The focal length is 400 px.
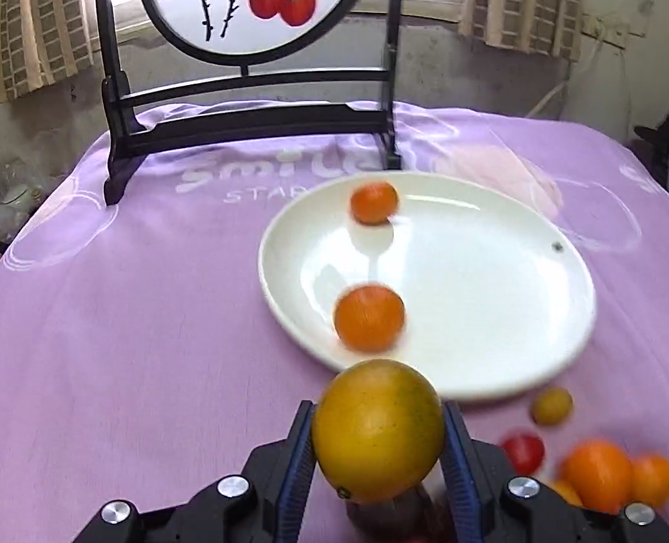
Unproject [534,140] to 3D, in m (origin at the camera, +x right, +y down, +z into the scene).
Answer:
(0.288, -0.203, 0.511)

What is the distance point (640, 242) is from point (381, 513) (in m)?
0.399

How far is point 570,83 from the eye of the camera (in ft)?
3.145

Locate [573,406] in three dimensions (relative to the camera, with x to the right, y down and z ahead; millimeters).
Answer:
(159, 87, 218)

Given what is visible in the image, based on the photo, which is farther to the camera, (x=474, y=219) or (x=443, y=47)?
(x=443, y=47)

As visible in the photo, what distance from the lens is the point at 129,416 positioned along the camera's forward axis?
0.720ft

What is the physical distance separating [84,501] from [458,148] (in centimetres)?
52.7

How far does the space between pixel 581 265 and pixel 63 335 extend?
0.423 meters

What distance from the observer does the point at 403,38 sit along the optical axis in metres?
0.938

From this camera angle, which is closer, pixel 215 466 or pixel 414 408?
pixel 414 408

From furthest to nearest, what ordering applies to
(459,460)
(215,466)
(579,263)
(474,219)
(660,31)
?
1. (660,31)
2. (474,219)
3. (579,263)
4. (215,466)
5. (459,460)

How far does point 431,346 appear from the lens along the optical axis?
253 mm

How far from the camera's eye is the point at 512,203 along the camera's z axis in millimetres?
349

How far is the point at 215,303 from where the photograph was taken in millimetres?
292

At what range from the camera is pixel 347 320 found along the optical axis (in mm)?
234

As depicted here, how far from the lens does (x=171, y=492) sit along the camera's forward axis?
0.185 m

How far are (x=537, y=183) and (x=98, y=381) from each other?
48.0cm

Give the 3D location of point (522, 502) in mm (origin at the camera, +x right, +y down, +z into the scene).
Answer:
(36, 44, 61)

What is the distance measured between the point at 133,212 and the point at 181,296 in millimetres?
163

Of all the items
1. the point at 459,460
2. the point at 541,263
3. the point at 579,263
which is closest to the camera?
the point at 459,460

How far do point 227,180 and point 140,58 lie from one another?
82.1 centimetres

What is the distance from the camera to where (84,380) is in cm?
23.7
